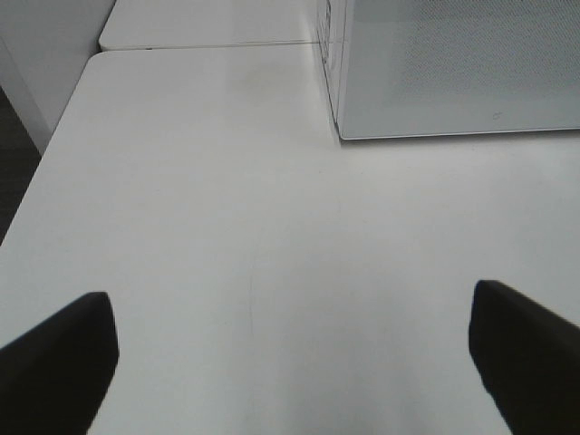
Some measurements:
Q: Tell me the distance between the spot at pixel (326, 322) and the spot at pixel (100, 107). Answer in mm. Just the number.
A: 421
Q: Check the photo: how much farther is the spot at pixel (100, 107) than the spot at pixel (421, 294) in mm? Just the number.
A: 198
Q: Quick one: depth of the spot at pixel (326, 322) in mm? Just the number.
A: 384
Q: Camera-to-spot at pixel (372, 42) range in mm? Just the number.
A: 426
Q: quick q: the spot at pixel (271, 103) under 1000 mm from the cam? Write 1 for yes and 0 for no.
A: 1
Q: How far apart, point to point, are the spot at pixel (520, 226) and the spot at pixel (421, 294) in mm? Just the number.
A: 135
